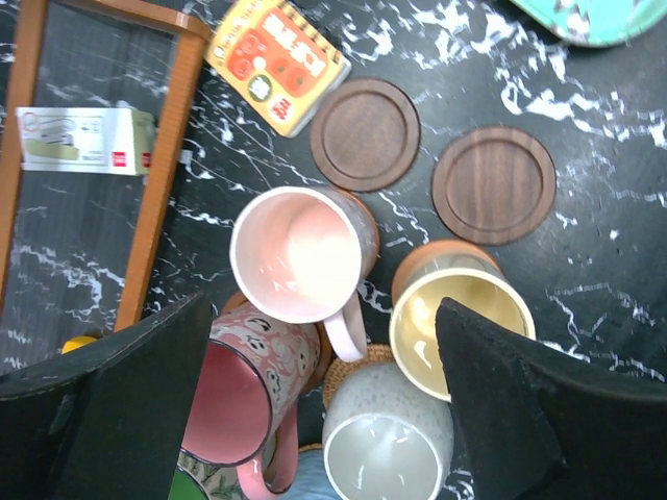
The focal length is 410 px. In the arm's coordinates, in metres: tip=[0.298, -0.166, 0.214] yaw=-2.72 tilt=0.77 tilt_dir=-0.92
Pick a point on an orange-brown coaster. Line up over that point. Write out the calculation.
Orange-brown coaster: at (378, 353)
Where the gripper would land: (362, 262)
Gap right in the picture: about 0.003 m
Gap up in the picture: about -0.092 m
Picture right, in the arm's axes = (cos(yaw), sin(yaw)) = (cos(-2.72), sin(-2.72)) = (-0.912, -0.409)
Picture up, in the arm's axes = (-sin(yaw), cos(yaw)) = (0.409, -0.912)
Move = gap right * picture right + gap up * picture up = 0.003 * (-0.912, -0.409) + (-0.092) * (0.409, -0.912) = (-0.040, 0.083) m
New position = tip + move = (0.298, -0.166) + (-0.040, 0.083) = (0.258, -0.083) m
Distance to move = sqrt((-0.040)^2 + 0.083^2) = 0.092 m
Lined up already (within 0.02 m)? 0.092 >= 0.02, so no
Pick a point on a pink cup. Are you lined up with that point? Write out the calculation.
Pink cup: at (304, 245)
Where the gripper would land: (362, 262)
Gap right in the picture: about -0.062 m
Gap up in the picture: about -0.001 m
Picture right, in the arm's axes = (cos(yaw), sin(yaw)) = (cos(-2.72), sin(-2.72)) = (-0.912, -0.409)
Picture up, in the arm's axes = (-sin(yaw), cos(yaw)) = (0.409, -0.912)
Move = gap right * picture right + gap up * picture up = -0.062 * (-0.912, -0.409) + (-0.001) * (0.409, -0.912) = (0.056, 0.026) m
New position = tip + move = (0.298, -0.166) + (0.056, 0.026) = (0.354, -0.140) m
Distance to move = sqrt(0.056^2 + 0.026^2) = 0.062 m
Lined up (within 0.02 m)? 0.062 >= 0.02, so no
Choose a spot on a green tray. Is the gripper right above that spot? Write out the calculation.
Green tray: at (589, 23)
Where the gripper would land: (362, 262)
Gap right in the picture: about 0.144 m
Gap up in the picture: about 0.160 m
Picture right, in the arm's axes = (cos(yaw), sin(yaw)) = (cos(-2.72), sin(-2.72)) = (-0.912, -0.409)
Picture up, in the arm's axes = (-sin(yaw), cos(yaw)) = (0.409, -0.912)
Move = gap right * picture right + gap up * picture up = 0.144 * (-0.912, -0.409) + 0.160 * (0.409, -0.912) = (-0.066, -0.205) m
New position = tip + move = (0.298, -0.166) + (-0.066, -0.205) = (0.232, -0.371) m
Distance to move = sqrt((-0.066)^2 + (-0.205)^2) = 0.215 m
Lined up (within 0.02 m)? 0.215 >= 0.02, so no
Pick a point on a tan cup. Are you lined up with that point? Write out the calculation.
Tan cup: at (445, 268)
Where the gripper would land: (362, 262)
Gap right in the picture: about 0.049 m
Gap up in the picture: about -0.001 m
Picture right, in the arm's axes = (cos(yaw), sin(yaw)) = (cos(-2.72), sin(-2.72)) = (-0.912, -0.409)
Picture up, in the arm's axes = (-sin(yaw), cos(yaw)) = (0.409, -0.912)
Move = gap right * picture right + gap up * picture up = 0.049 * (-0.912, -0.409) + (-0.001) * (0.409, -0.912) = (-0.045, -0.019) m
New position = tip + move = (0.298, -0.166) + (-0.045, -0.019) = (0.253, -0.185) m
Distance to move = sqrt((-0.045)^2 + (-0.019)^2) = 0.049 m
Lined up (within 0.02 m)? 0.049 >= 0.02, so no
